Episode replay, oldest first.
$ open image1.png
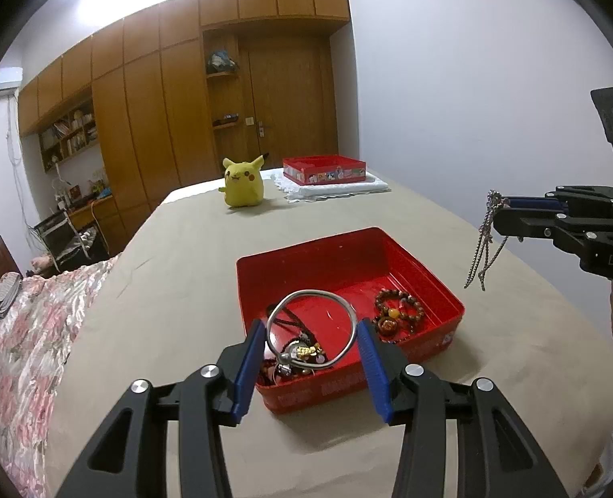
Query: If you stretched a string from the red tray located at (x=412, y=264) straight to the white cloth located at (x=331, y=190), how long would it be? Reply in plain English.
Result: It's about 18.5 inches.
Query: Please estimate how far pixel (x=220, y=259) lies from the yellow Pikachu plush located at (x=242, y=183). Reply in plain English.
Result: Around 11.3 inches.
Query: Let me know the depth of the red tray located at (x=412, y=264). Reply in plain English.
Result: I'd estimate 13.5 inches.
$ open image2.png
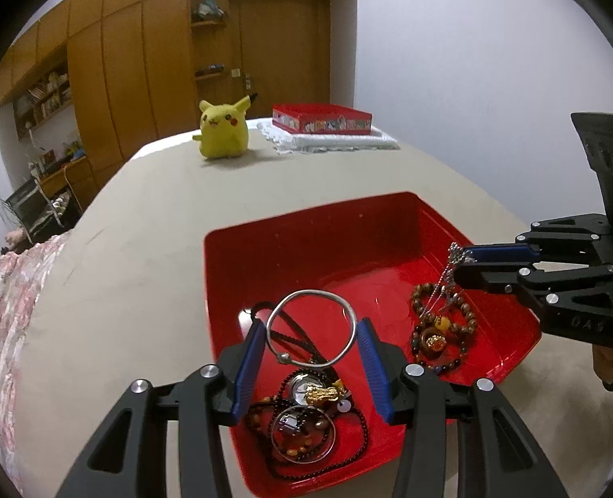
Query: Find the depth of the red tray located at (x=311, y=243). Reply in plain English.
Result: The camera is 11.0 inches from the red tray located at (x=311, y=243).
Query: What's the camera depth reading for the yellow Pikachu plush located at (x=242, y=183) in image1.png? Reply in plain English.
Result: About 27.2 inches.
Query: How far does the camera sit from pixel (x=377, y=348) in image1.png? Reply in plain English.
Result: Close to 3.6 inches.
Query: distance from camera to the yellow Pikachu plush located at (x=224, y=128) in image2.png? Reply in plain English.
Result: Estimated at 19.7 inches.
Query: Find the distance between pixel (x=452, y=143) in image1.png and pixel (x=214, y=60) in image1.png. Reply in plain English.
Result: Best guess: 77.2 inches.
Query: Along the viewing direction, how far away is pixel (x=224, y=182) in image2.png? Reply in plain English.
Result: Looks like 18.1 inches.
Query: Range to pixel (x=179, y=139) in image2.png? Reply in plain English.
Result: I'd estimate 31.8 inches.
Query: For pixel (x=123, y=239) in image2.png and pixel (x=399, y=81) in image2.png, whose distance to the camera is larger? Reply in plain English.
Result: Pixel (x=399, y=81) in image2.png is deeper.
